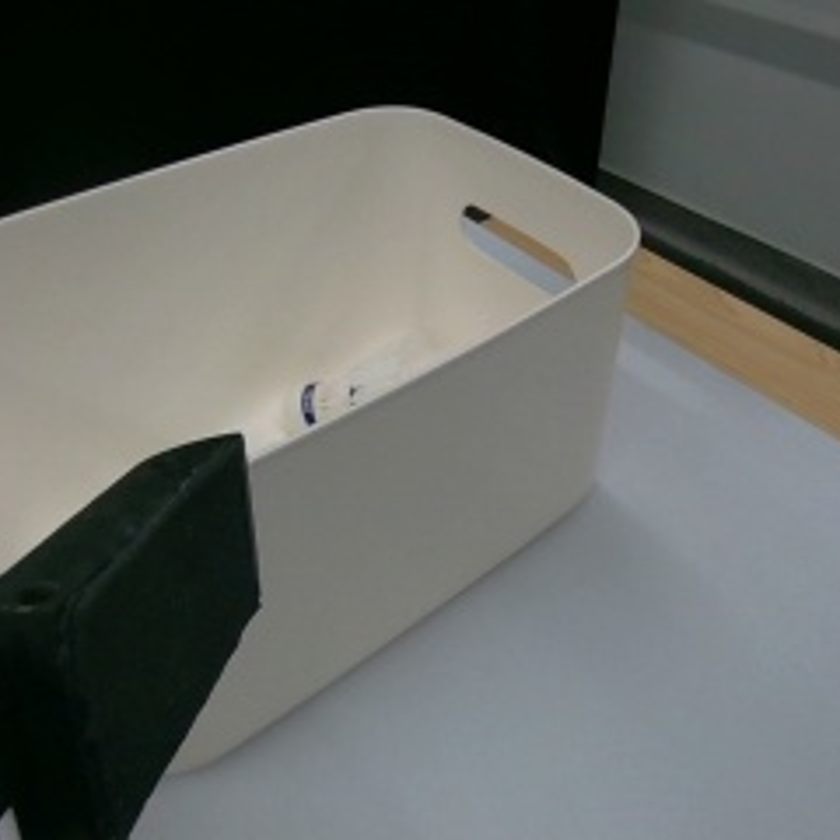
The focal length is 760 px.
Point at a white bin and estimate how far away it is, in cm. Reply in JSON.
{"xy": [110, 327], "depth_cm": 34.2}
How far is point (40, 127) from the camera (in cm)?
88.8
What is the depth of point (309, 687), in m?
0.297
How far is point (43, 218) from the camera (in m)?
0.299
